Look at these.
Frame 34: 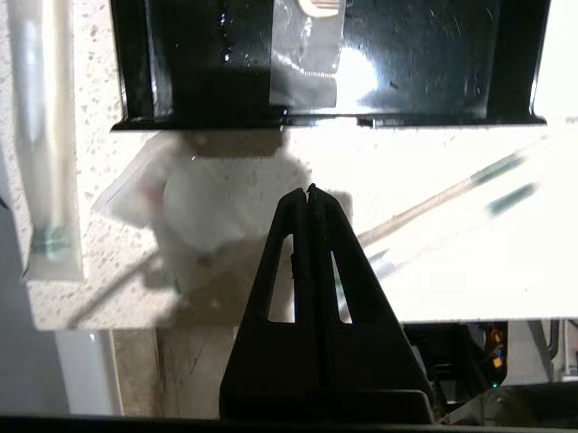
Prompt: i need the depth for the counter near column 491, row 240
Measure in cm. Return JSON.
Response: {"estimate_cm": 25.2}

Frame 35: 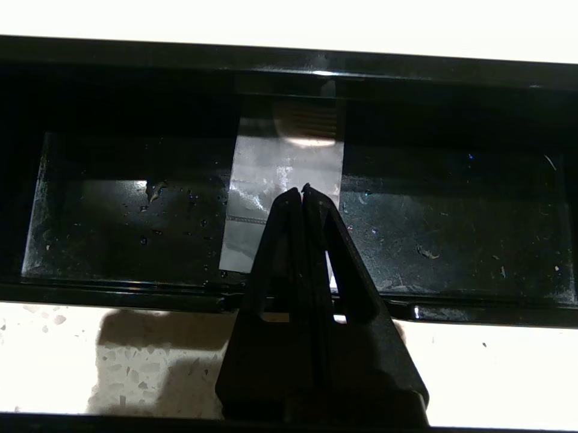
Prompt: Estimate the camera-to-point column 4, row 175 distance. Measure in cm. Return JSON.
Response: {"estimate_cm": 12.5}

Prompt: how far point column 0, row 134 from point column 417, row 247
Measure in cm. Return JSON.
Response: {"estimate_cm": 15.0}

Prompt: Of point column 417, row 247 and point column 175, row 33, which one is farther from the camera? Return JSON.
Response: {"estimate": "point column 417, row 247"}

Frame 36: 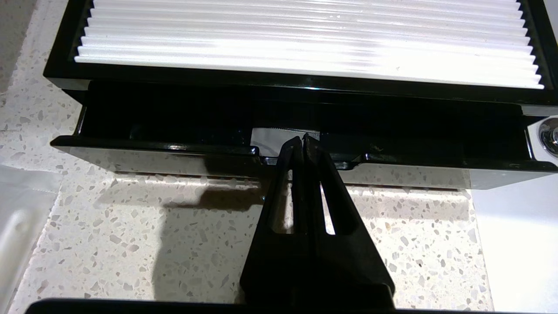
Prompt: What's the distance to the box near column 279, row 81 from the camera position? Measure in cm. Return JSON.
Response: {"estimate_cm": 11.3}

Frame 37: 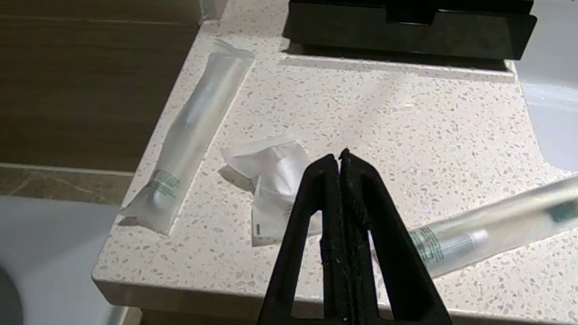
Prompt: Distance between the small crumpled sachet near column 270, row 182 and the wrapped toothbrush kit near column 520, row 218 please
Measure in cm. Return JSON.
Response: {"estimate_cm": 17.4}

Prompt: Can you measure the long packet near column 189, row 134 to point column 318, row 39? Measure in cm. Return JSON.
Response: {"estimate_cm": 15.9}

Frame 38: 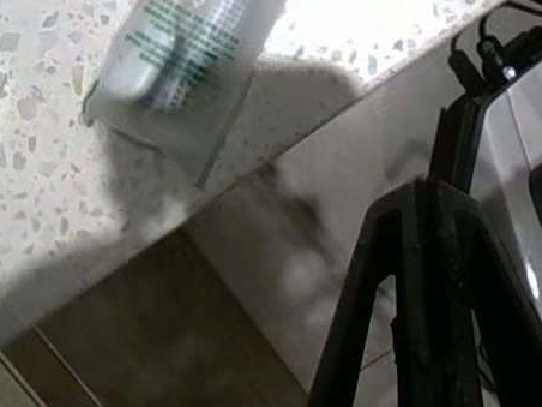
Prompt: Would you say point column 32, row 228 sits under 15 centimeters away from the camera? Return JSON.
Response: {"estimate": false}

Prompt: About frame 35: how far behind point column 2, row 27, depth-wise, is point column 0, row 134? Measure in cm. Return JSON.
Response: {"estimate_cm": 3.0}

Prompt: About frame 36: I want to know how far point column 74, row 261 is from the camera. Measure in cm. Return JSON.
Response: {"estimate_cm": 15.2}

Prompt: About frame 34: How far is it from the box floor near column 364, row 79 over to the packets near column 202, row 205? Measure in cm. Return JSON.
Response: {"estimate_cm": 12.1}

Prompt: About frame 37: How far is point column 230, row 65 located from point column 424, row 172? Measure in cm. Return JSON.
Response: {"estimate_cm": 19.8}

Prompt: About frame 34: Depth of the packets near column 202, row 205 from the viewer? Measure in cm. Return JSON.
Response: {"estimate_cm": 24.0}

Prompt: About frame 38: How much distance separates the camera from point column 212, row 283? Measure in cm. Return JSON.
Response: {"estimate_cm": 111.5}

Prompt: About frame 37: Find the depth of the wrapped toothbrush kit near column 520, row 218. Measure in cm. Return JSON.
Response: {"estimate_cm": 32.1}

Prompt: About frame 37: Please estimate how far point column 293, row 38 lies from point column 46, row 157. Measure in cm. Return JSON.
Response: {"estimate_cm": 46.2}

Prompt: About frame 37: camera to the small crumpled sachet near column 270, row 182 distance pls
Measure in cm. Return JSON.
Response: {"estimate_cm": 33.8}

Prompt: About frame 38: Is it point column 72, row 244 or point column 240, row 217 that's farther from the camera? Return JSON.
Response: {"estimate": "point column 240, row 217"}

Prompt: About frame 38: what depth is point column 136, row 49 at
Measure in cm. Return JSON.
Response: {"estimate_cm": 20.4}

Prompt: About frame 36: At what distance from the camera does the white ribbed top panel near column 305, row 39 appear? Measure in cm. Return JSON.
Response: {"estimate_cm": 12.0}

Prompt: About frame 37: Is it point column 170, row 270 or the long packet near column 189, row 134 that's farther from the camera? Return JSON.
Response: {"estimate": "long packet near column 189, row 134"}

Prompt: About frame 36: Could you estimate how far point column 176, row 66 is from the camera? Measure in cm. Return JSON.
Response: {"estimate_cm": 11.4}

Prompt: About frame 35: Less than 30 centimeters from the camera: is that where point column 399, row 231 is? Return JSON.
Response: {"estimate": true}

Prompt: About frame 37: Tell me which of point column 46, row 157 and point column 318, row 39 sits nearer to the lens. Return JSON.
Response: {"estimate": "point column 318, row 39"}

